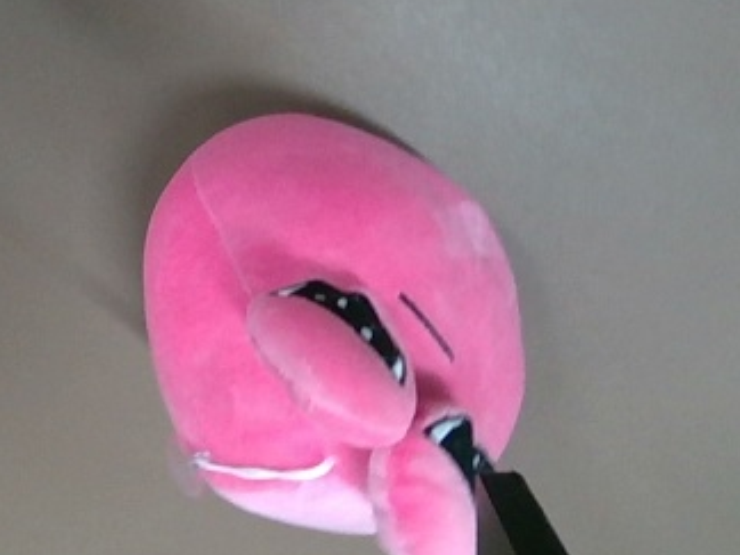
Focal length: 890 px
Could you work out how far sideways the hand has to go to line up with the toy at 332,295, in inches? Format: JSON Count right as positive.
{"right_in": 1.2}

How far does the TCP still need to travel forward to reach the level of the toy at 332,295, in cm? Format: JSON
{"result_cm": 13.8}

